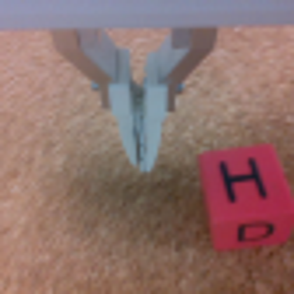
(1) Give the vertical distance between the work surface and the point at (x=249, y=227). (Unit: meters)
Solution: Its height is 0.023 m.
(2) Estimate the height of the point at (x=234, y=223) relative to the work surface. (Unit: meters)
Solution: It's 0.030 m up.
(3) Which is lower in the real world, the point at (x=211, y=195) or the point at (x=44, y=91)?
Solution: It's the point at (x=44, y=91).
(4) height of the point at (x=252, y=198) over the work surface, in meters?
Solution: It's 0.033 m up.
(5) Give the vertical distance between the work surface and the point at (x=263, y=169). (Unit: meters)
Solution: It's 0.033 m up.
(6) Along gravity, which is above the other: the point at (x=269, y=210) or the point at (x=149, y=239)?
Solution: The point at (x=269, y=210) is higher.
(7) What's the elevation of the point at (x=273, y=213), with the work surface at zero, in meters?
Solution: It's 0.032 m up.
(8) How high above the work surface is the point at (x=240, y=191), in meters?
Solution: It's 0.033 m up.
